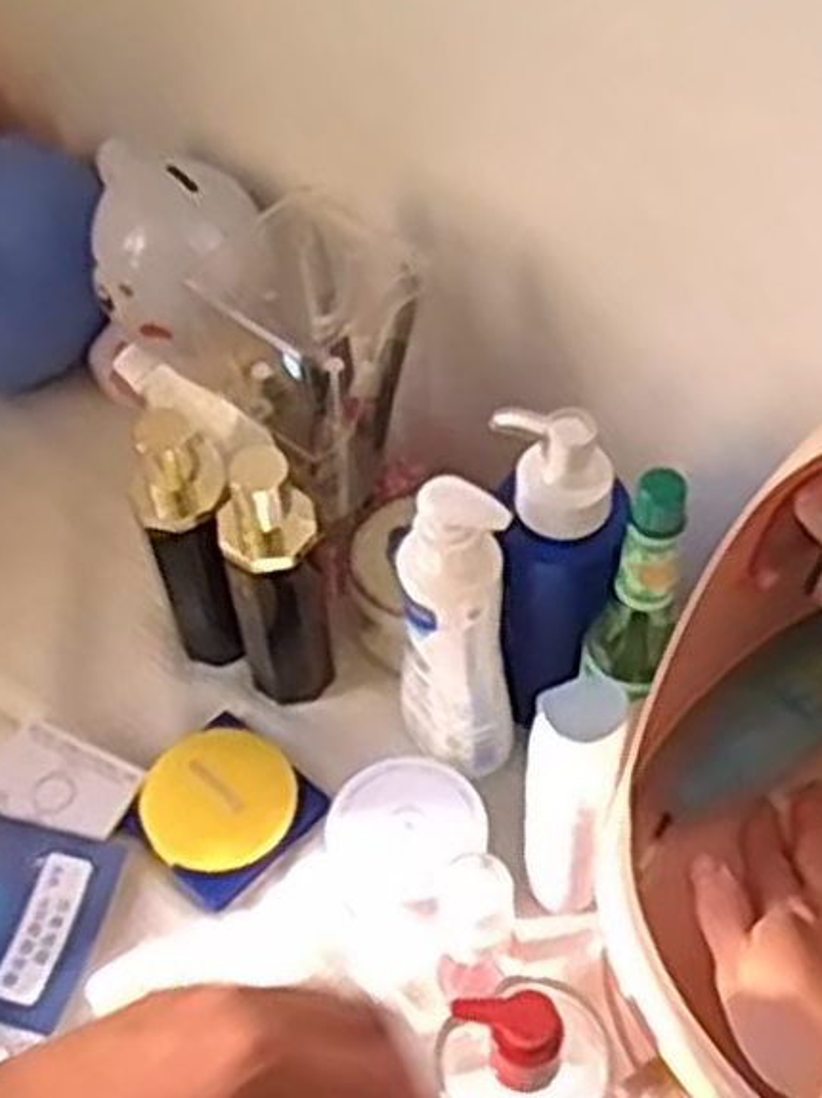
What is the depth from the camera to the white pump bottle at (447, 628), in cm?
70.7
